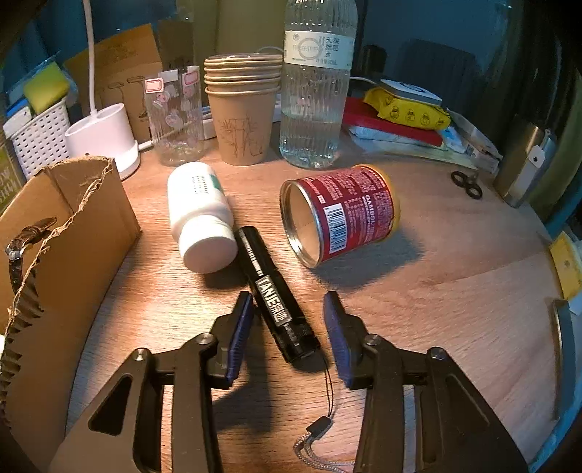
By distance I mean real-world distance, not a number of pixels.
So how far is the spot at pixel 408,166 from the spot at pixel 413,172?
15mm
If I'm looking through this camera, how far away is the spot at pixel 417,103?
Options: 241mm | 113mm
241mm
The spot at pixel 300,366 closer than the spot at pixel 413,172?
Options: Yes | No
Yes
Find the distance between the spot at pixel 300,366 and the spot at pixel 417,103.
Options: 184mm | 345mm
345mm
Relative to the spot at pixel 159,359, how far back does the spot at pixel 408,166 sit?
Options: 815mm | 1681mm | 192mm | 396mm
192mm
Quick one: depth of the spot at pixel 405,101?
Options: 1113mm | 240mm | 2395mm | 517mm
240mm
